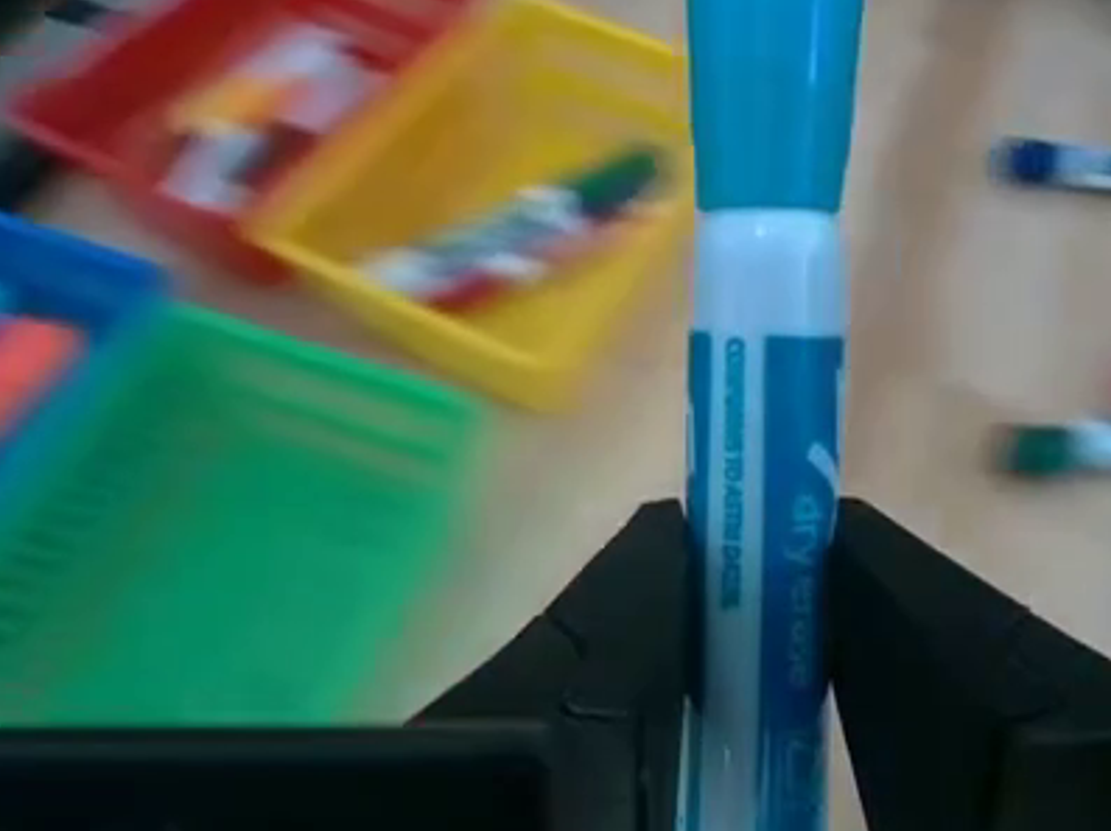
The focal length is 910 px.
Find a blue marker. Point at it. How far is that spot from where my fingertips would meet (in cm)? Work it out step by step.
Where the fingertips would meet: pixel (761, 548), depth ≈ 11.0 cm
Blue marker: pixel (773, 242), depth ≈ 8.6 cm
Forward = object depth − fingertip depth = 8.6 − 11.0 = -2.4 cm
Right of the fingertips ≈ -0.1 cm
Down from the fingertips ≈ -3.3 cm
Straight-line distance = √(forward² + right² + down²) = √((-2.4)² + (-0.1)² + (-3.3)²) = 4.1 cm
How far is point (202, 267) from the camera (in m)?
0.356
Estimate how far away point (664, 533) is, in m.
0.094
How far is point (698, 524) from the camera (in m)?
0.090
